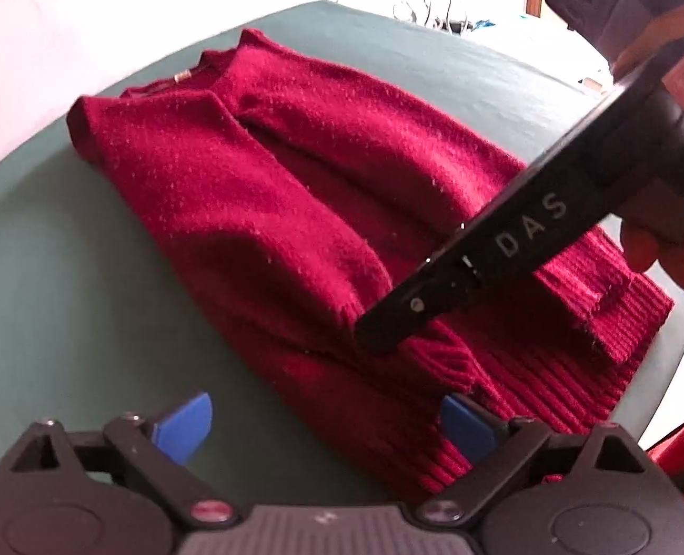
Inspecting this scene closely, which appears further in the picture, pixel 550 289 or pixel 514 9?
pixel 514 9

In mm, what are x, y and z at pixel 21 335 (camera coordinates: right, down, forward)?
(-242, 40, 226)

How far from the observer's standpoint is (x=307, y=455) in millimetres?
165

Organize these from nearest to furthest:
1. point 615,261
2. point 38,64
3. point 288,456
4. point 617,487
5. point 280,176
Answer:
point 617,487
point 288,456
point 615,261
point 280,176
point 38,64

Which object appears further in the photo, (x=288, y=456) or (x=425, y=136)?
(x=425, y=136)

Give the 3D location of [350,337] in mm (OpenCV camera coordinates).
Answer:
(4, 26, 172)

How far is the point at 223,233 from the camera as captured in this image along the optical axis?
0.201 m

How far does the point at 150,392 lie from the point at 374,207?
0.171 meters

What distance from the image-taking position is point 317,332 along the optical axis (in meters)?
0.180

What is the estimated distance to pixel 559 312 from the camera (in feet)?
0.597

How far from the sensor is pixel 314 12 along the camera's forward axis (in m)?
0.591

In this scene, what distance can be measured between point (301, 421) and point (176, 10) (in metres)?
0.690

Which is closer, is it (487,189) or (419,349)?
(419,349)

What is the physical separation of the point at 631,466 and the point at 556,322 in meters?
0.128

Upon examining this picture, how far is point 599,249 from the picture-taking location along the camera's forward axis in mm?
203

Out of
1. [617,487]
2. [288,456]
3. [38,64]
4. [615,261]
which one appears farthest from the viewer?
[38,64]

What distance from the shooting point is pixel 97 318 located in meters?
0.227

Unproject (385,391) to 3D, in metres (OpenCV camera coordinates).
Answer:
(0.019, 0.049, 0.166)

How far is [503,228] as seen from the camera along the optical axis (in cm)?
9.8

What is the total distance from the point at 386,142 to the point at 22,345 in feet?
0.995

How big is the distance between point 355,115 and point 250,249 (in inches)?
6.28

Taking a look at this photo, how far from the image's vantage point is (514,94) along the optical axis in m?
0.348

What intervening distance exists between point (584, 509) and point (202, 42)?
2.448 ft
